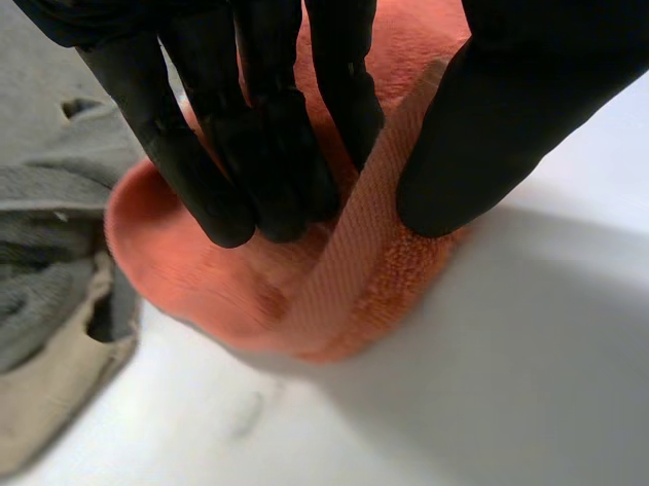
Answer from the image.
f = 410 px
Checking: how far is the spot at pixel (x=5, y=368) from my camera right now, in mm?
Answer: 242 millimetres
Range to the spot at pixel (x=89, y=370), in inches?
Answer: 8.0 inches
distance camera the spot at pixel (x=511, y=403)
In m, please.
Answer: 0.121 metres
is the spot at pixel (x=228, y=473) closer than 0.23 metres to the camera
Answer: yes
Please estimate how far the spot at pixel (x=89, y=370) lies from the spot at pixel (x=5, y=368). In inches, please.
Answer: 3.4 inches
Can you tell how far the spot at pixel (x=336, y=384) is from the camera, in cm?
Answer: 15.1 centimetres
